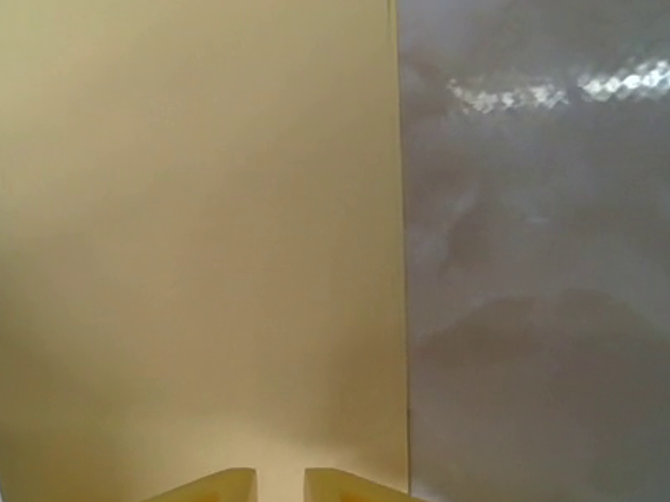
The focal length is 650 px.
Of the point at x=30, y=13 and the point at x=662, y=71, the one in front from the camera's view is the point at x=662, y=71.
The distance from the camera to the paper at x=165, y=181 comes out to 0.094 m.
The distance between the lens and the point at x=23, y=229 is 0.100 m.
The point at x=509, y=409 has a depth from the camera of 0.086 m.
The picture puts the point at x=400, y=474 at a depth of 0.098 m.
